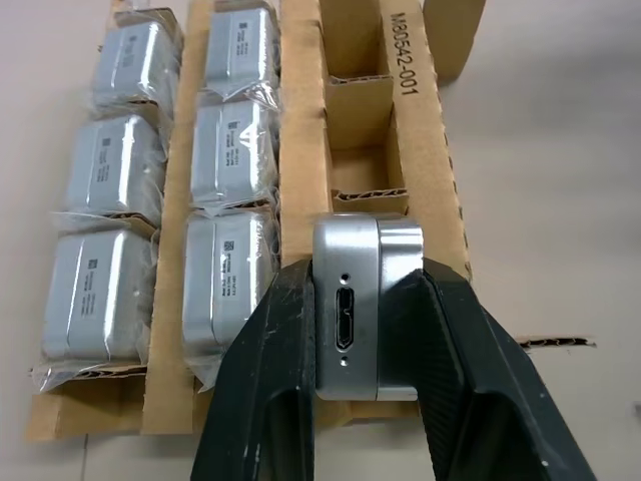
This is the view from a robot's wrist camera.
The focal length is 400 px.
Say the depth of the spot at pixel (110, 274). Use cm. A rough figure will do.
13 cm.
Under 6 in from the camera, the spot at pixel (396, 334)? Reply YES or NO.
YES.
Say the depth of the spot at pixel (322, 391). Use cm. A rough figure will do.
9 cm.
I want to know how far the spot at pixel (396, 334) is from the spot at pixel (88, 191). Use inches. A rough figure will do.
5 in.
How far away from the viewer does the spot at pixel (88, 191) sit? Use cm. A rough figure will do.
14 cm.
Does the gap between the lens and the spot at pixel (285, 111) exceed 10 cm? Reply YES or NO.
YES.
